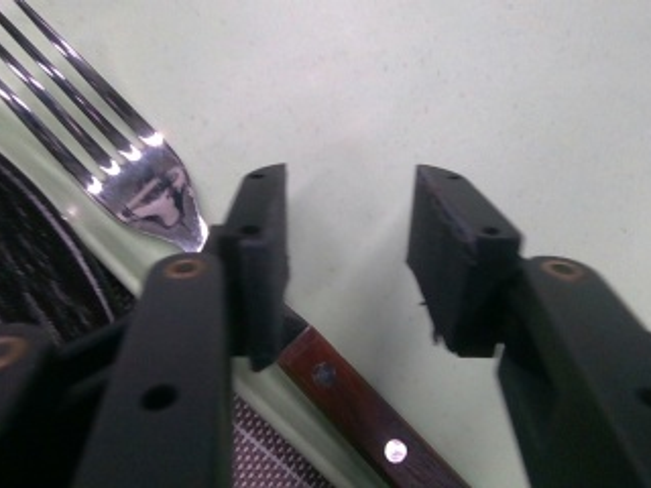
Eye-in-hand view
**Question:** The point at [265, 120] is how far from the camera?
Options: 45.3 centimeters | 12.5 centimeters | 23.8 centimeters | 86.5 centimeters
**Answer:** 12.5 centimeters

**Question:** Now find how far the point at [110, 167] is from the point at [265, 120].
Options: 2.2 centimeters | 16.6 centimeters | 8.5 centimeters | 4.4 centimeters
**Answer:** 4.4 centimeters

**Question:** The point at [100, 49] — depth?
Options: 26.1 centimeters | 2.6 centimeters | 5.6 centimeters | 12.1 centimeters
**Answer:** 12.1 centimeters

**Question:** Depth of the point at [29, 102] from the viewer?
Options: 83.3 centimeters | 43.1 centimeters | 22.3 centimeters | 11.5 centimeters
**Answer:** 11.5 centimeters

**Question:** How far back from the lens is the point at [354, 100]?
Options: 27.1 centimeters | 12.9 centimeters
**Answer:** 12.9 centimeters

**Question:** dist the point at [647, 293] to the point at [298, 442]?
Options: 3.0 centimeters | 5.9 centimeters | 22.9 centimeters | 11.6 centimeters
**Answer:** 11.6 centimeters

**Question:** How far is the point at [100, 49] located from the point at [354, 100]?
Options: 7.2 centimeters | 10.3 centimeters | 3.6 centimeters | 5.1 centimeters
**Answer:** 7.2 centimeters

